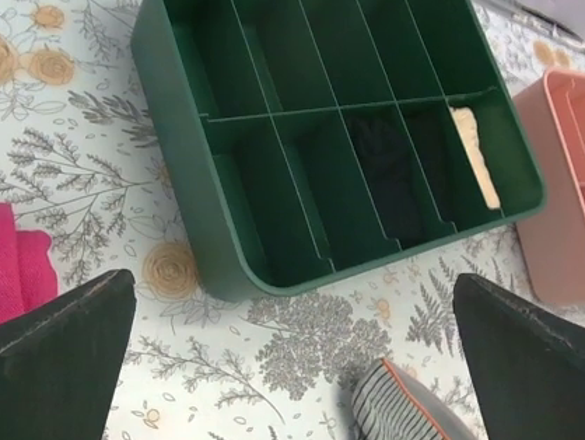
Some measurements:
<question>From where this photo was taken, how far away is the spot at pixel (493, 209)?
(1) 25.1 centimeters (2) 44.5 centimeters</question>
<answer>(2) 44.5 centimeters</answer>
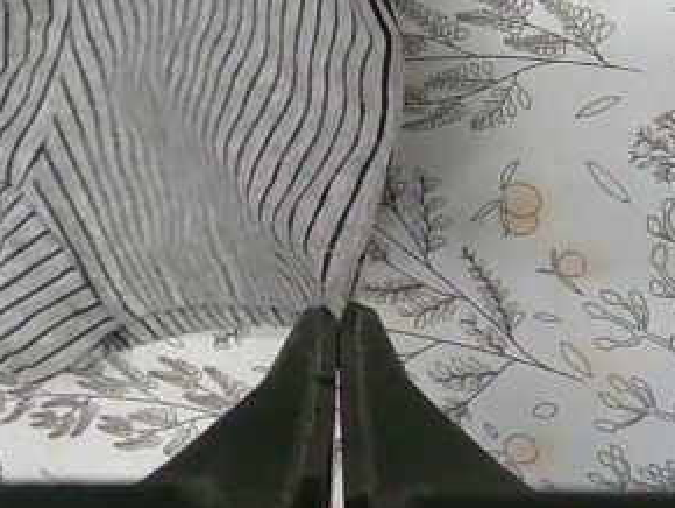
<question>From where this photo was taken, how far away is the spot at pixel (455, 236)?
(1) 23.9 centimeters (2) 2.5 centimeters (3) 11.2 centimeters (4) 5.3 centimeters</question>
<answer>(1) 23.9 centimeters</answer>
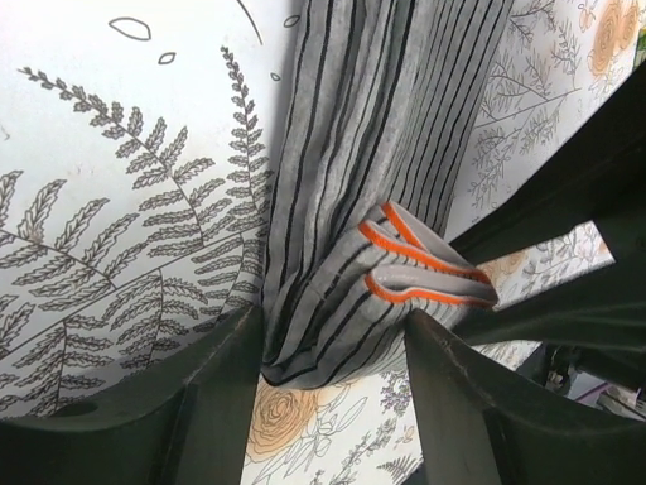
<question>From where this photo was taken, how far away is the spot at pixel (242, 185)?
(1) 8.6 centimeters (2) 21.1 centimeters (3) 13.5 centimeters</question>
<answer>(3) 13.5 centimeters</answer>
